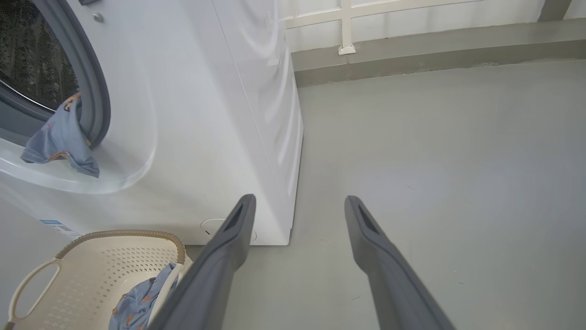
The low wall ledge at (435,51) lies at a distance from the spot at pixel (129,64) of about 91.6 centimetres.
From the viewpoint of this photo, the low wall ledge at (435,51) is 77.4 centimetres away.
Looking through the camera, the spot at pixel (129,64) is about 21.5 centimetres away.
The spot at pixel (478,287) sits 33.7 centimetres from the camera.
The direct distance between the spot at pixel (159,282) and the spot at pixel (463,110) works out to 84.9 centimetres.
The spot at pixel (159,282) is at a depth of 41.4 centimetres.
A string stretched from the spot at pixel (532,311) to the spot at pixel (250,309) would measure 43.4 centimetres.
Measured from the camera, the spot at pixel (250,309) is 38.8 centimetres away.
